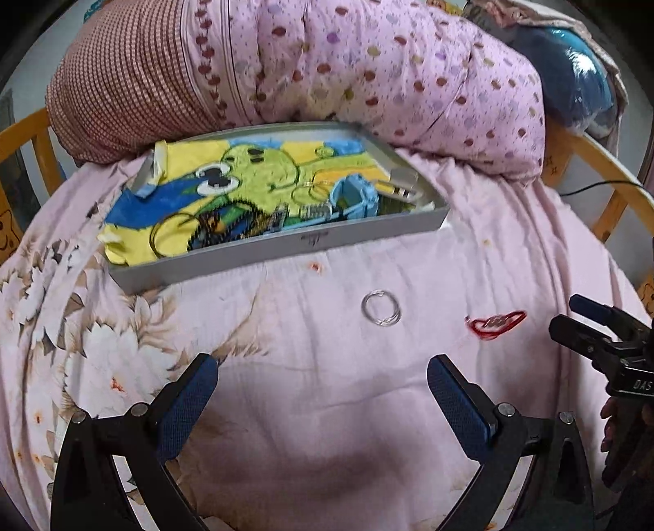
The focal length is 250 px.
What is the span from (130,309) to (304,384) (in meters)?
0.16

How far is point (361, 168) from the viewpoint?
332mm

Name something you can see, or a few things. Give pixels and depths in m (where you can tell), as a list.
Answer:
- shallow grey tray (286, 245): 0.205 m
- big polka-dot quilt roll (368, 70): 0.259 m
- dark beaded chain (237, 223)
- thin silver ring (381, 309)
- blue box (354, 200): 0.236 m
- red cord bracelet (496, 324)

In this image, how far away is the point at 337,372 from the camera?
6.11 inches

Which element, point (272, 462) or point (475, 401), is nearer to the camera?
point (475, 401)

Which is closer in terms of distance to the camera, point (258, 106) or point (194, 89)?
point (194, 89)

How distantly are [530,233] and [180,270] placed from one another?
43.9 centimetres

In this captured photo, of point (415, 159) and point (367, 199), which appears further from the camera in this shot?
point (415, 159)

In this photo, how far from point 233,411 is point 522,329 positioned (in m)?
0.25

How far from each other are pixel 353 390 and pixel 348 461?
0.05 meters

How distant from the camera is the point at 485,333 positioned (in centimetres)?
18.1

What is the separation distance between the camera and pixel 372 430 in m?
0.13

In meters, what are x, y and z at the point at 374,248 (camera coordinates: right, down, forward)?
(0.049, -0.034, 0.236)

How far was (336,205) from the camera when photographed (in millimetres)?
226

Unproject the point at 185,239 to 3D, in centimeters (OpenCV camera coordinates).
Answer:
(-13.5, -4.4, 22.0)

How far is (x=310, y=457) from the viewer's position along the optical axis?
0.12 meters

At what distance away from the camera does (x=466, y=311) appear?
0.642 ft

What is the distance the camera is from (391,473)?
11.2cm
